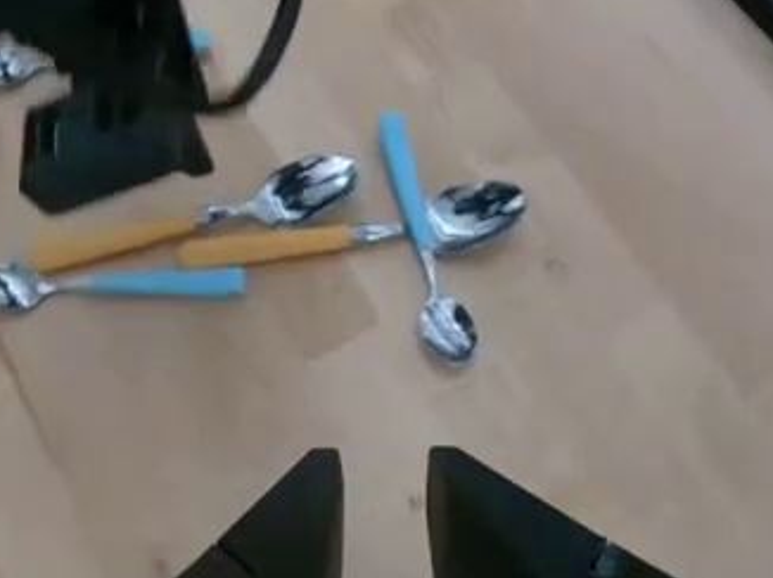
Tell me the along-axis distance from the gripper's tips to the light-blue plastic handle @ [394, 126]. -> 36.5 centimetres
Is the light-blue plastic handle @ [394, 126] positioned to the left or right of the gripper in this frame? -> Right
